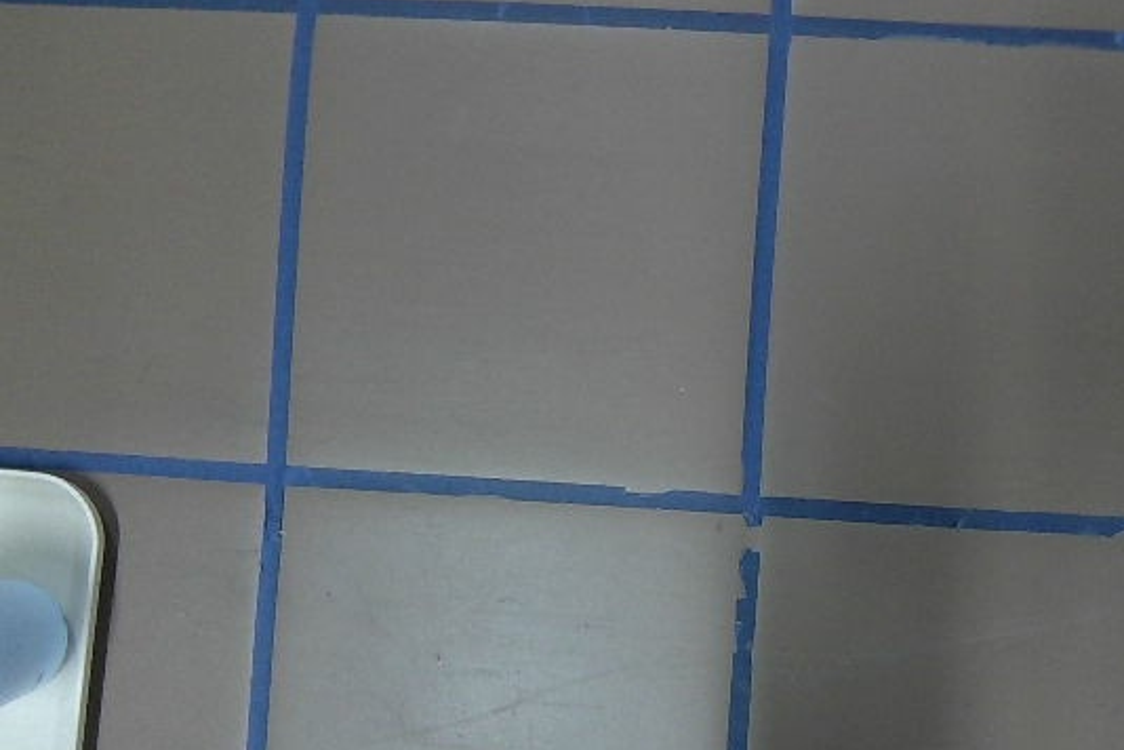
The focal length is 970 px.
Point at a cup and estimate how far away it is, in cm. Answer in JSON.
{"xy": [34, 637], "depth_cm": 47.3}
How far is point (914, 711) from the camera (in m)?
0.480
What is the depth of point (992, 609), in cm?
47.9
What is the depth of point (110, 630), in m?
0.495
